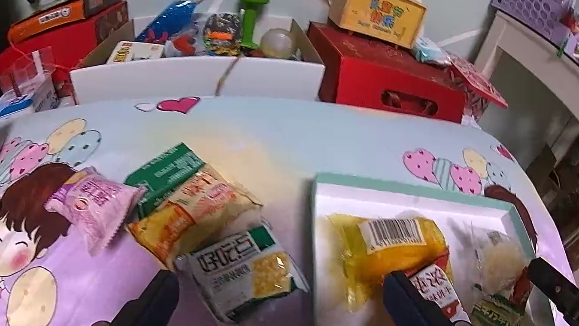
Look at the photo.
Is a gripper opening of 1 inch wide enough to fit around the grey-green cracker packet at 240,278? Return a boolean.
false

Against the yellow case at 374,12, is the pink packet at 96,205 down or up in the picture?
down

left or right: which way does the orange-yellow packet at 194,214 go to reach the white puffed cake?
right

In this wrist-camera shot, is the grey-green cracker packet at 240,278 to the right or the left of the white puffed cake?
left

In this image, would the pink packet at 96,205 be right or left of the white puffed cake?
left

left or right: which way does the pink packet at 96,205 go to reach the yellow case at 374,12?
right

